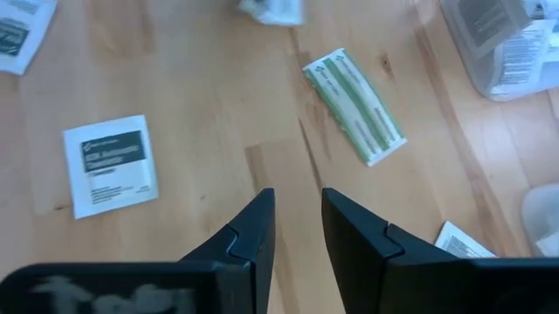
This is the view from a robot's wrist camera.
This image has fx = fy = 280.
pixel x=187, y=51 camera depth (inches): 8.0
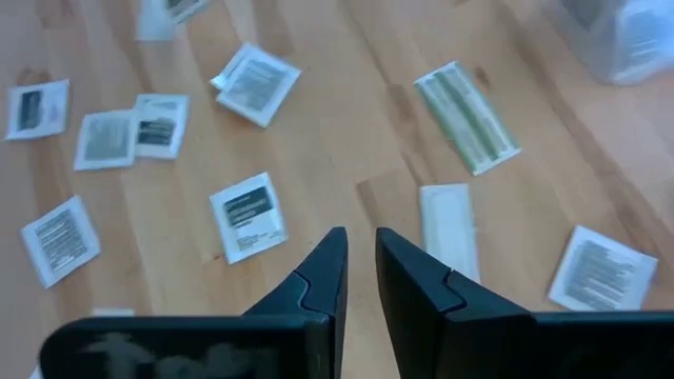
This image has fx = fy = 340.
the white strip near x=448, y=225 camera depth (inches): 9.7
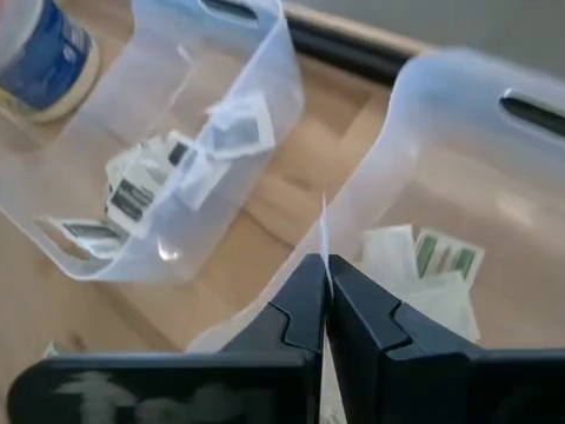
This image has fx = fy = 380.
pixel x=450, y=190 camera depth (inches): 8.9
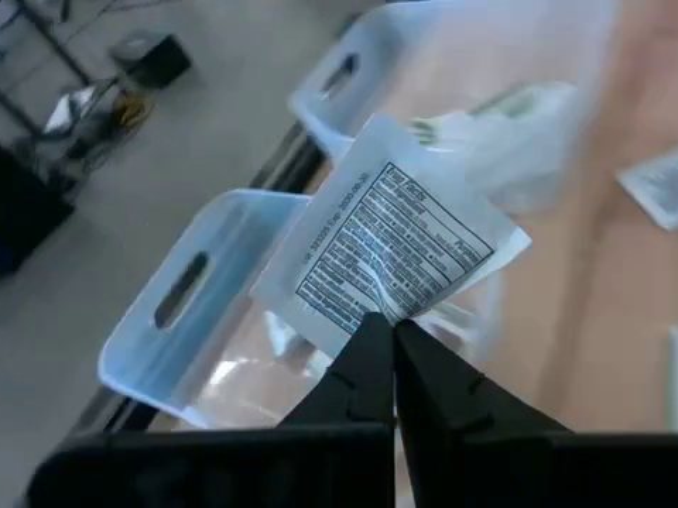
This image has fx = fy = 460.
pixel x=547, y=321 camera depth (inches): 10.0
